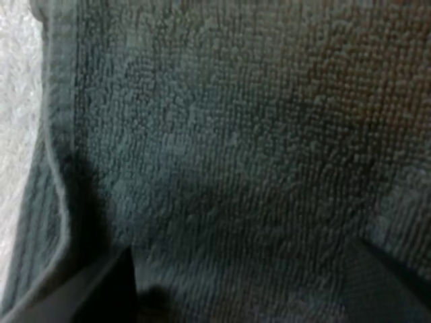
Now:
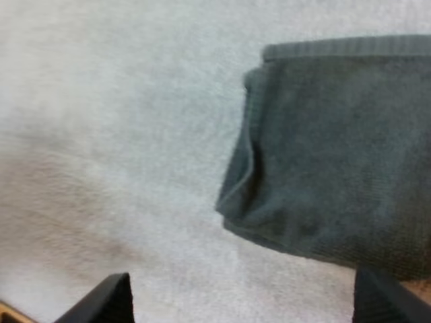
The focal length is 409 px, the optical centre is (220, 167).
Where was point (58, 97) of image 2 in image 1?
out of view
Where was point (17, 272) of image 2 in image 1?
out of view
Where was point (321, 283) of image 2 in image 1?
out of view
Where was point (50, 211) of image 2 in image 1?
out of view
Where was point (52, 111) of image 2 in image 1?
out of view
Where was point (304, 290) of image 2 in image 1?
out of view
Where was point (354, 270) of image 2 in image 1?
out of view
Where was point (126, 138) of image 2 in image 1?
out of view
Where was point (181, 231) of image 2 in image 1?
out of view
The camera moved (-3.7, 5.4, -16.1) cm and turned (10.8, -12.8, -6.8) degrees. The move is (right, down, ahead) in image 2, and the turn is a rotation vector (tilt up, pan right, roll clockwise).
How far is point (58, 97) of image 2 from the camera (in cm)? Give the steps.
Match in image 1: out of view, so can't triangulate
Depth by eye ≈ 47.1 cm
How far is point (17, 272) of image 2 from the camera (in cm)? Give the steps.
Match in image 1: out of view, so can't triangulate
Depth by eye ≈ 48.3 cm
